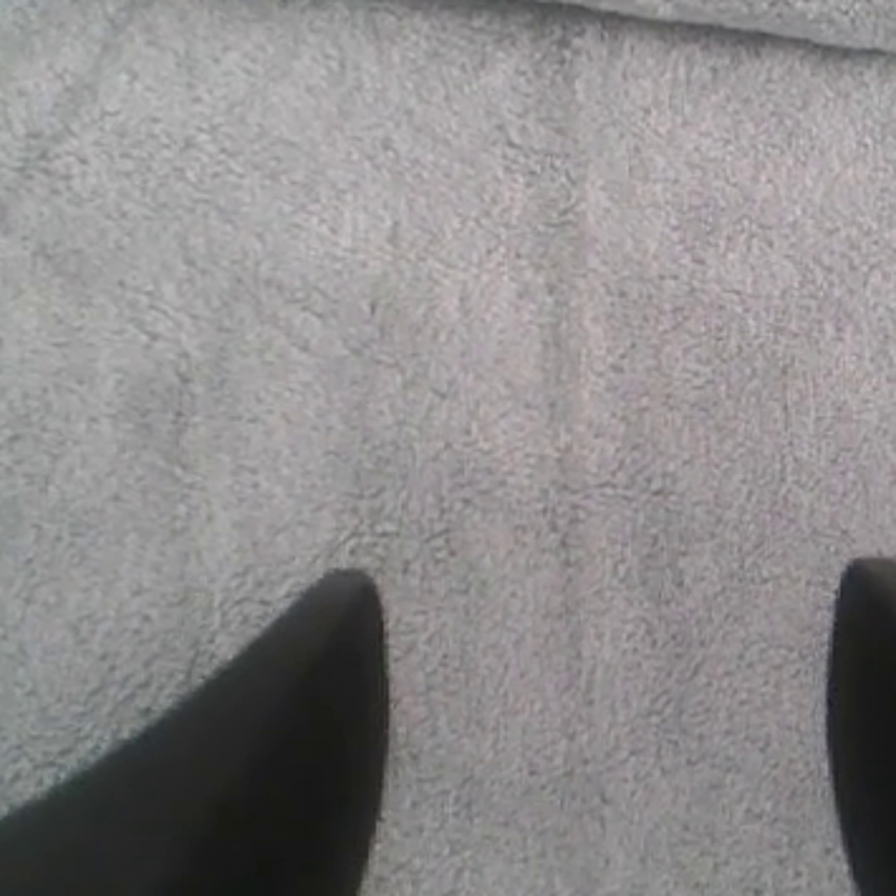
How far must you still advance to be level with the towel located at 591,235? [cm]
12.7 cm
